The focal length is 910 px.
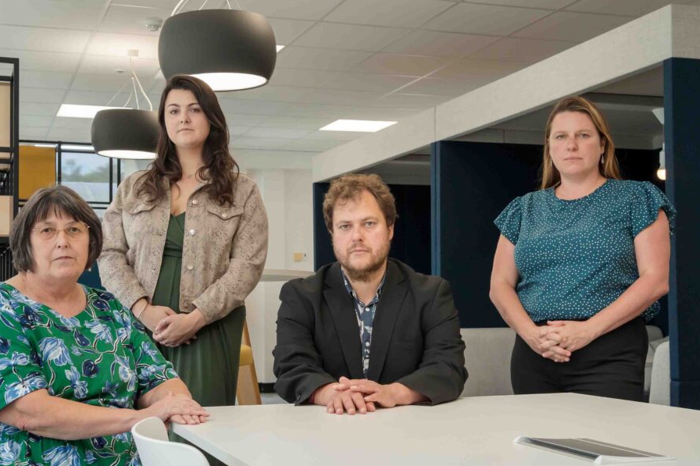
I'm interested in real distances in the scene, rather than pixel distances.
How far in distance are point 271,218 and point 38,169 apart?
5724 mm

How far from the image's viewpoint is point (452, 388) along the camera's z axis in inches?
81.4

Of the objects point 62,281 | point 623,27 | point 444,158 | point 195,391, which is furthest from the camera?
point 444,158

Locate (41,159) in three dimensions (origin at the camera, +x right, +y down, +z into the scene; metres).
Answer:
(-3.05, -0.73, 8.91)

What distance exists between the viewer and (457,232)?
539 centimetres

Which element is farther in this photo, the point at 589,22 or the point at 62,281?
the point at 589,22

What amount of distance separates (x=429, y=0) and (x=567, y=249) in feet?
14.0

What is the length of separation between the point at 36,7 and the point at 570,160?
5.09 m

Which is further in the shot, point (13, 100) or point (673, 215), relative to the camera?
point (13, 100)

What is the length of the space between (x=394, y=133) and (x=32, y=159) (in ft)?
14.1

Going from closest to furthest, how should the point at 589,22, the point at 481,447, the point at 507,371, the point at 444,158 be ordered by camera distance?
the point at 481,447, the point at 507,371, the point at 444,158, the point at 589,22

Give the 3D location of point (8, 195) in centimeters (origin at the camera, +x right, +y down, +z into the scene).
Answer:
(-154, -17, 405)

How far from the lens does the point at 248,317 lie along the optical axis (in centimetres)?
786

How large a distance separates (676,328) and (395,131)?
10.5 ft

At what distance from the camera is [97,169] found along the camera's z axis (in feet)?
42.9

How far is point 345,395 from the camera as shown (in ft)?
6.25

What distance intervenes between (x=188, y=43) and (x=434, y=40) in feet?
12.5

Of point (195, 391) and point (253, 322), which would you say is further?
point (253, 322)

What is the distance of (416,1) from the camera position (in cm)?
644

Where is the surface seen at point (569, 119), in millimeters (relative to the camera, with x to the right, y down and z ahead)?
(600, -309, 2529)

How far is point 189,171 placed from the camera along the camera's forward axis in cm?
261

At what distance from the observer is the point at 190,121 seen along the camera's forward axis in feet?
8.35

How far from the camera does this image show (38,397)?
184 centimetres
